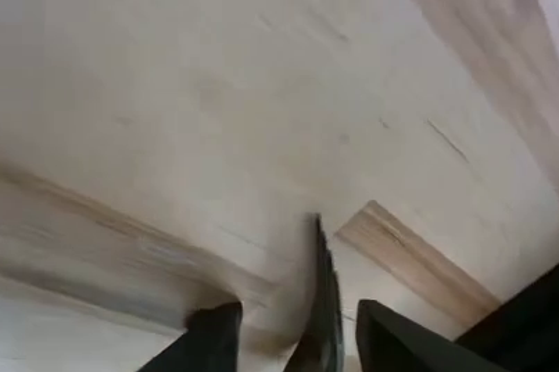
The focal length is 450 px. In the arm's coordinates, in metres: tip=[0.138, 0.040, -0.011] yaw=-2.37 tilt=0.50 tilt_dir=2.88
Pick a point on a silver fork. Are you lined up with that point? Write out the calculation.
Silver fork: at (310, 354)
Going straight down, the gripper lands at: (307, 322)
Gap right in the picture ≈ -0.001 m
Gap up in the picture ≈ -0.004 m
Picture right, in the arm's axes = (cos(yaw), sin(yaw)) = (cos(-2.37), sin(-2.37)) = (-0.717, -0.697)
Picture up, in the arm's axes = (-sin(yaw), cos(yaw)) = (0.697, -0.717)
Move = gap right × picture right + gap up × picture up = -0.001 × (-0.717, -0.697) + (-0.004) × (0.697, -0.717) = (-0.002, 0.004) m
New position = tip + move = (0.138, 0.040) + (-0.002, 0.004) = (0.136, 0.044) m
Distance to move = √((-0.002)² + 0.004²) = 0.004 m
Lined up (within 0.02 m)? 0.004 < 0.02, so yes
